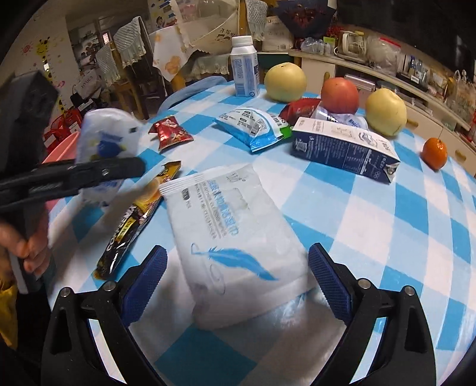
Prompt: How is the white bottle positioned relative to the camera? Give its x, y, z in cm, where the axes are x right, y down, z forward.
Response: (0.8, -26.2, 27.0)

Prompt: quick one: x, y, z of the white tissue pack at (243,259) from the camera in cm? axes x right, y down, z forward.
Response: (0.3, 4.1, 11.5)

